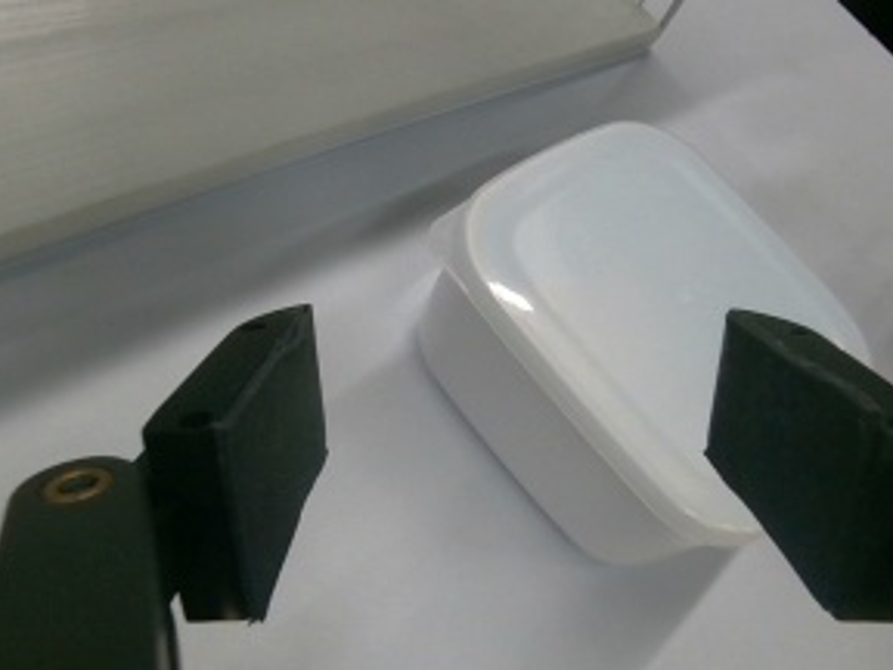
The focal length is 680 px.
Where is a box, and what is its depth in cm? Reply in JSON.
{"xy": [640, 311], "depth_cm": 19.1}
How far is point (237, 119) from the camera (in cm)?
23.5
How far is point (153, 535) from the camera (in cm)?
6.7
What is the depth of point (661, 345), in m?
0.19
